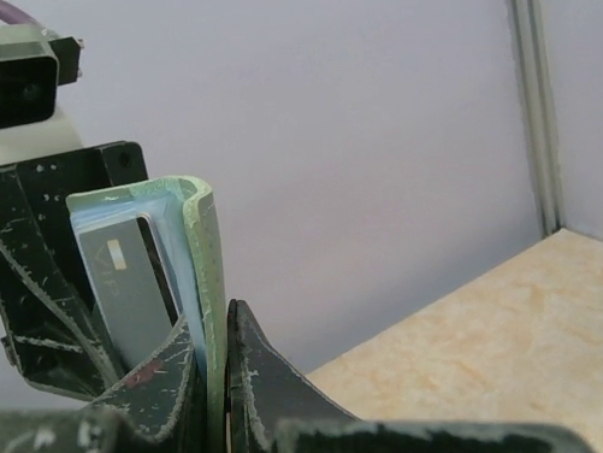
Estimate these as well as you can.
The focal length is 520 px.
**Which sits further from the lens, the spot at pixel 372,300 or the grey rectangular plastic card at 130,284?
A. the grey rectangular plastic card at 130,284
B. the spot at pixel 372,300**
B. the spot at pixel 372,300

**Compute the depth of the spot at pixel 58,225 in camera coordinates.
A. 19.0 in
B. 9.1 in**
B. 9.1 in

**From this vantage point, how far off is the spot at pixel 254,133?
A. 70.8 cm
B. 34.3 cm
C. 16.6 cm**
A. 70.8 cm

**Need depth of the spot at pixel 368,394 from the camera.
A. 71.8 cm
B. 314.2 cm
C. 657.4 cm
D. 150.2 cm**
A. 71.8 cm

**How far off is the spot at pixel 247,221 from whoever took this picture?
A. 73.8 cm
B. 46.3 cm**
A. 73.8 cm

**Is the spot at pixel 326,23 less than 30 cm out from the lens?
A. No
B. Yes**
A. No

